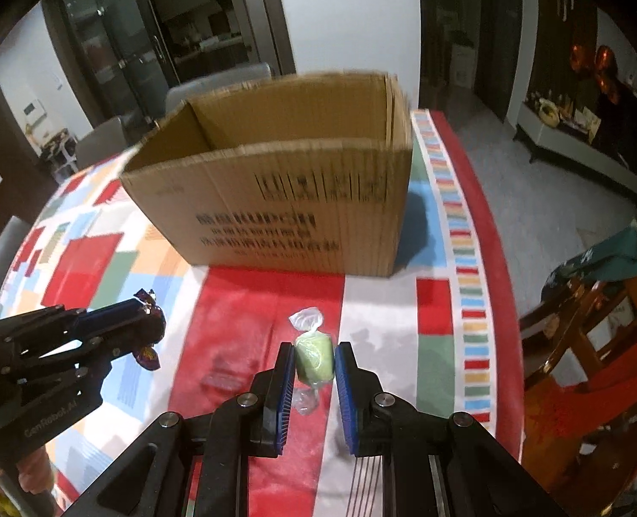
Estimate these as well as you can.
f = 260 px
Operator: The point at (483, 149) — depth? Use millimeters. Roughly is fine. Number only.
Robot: 1590
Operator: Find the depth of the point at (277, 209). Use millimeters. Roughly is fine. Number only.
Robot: 185
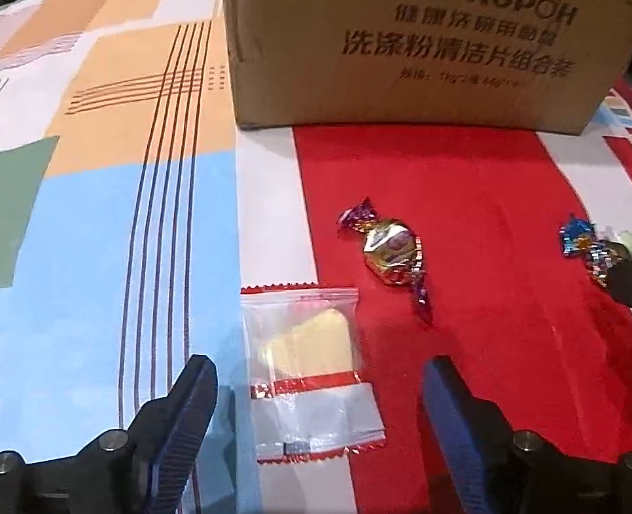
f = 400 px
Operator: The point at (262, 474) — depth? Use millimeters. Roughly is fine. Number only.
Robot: 119
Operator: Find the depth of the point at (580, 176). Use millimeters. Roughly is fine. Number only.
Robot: 208
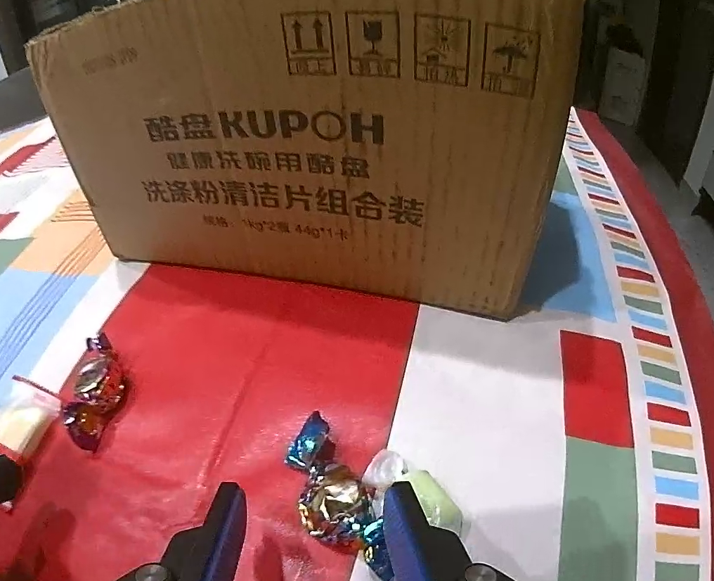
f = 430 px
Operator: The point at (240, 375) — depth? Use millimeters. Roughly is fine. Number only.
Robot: 179
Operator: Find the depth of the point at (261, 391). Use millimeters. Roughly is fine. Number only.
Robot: 172
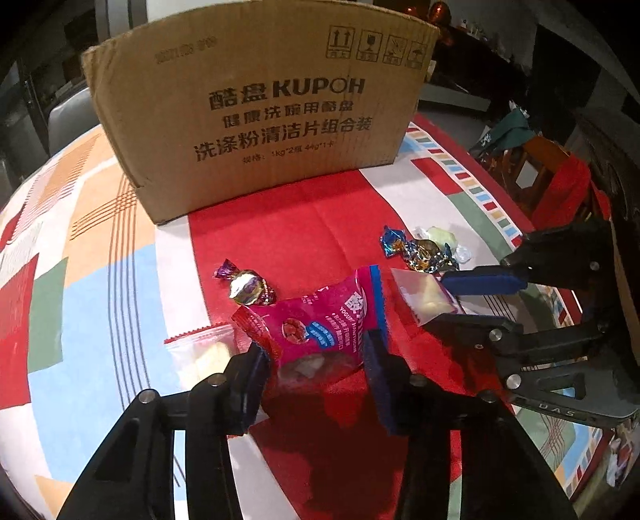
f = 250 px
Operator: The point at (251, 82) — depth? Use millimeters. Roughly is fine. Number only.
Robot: 106
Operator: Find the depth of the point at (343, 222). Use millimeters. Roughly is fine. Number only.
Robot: 182
